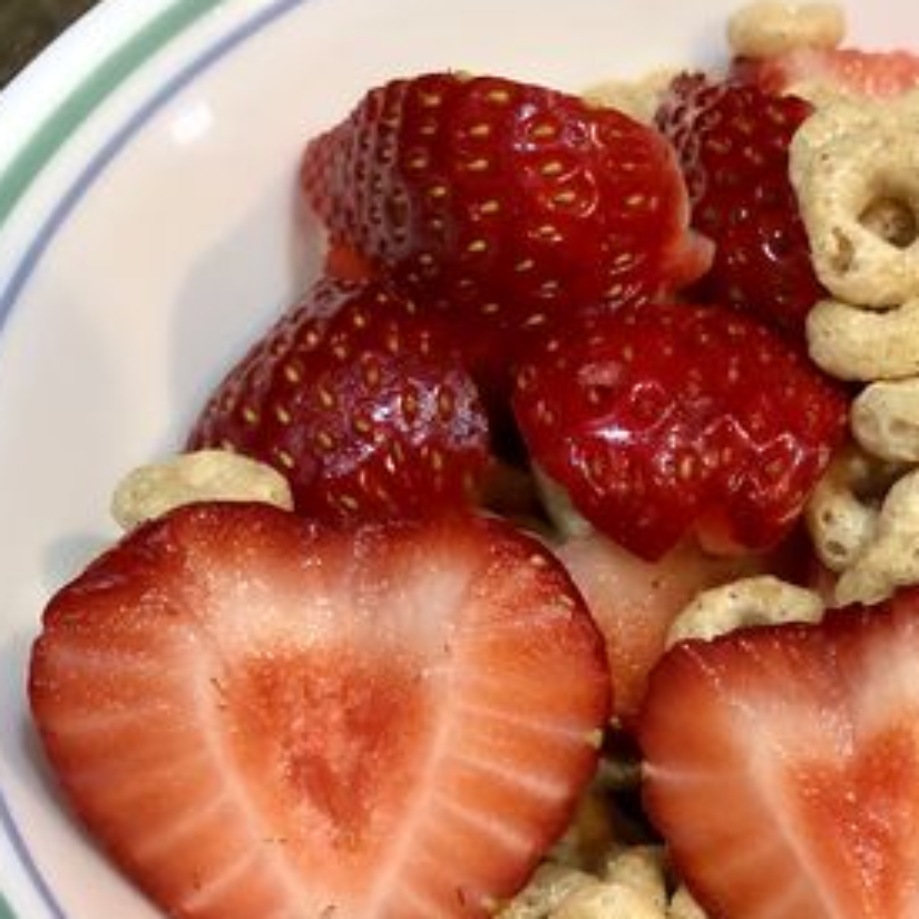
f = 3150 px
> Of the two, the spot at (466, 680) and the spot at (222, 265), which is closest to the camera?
The spot at (466, 680).
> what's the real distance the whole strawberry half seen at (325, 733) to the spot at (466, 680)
Approximately 0.9 centimetres.
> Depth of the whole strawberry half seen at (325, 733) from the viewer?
Approximately 18.5 centimetres.
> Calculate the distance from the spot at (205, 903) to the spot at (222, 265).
Approximately 5.3 centimetres.
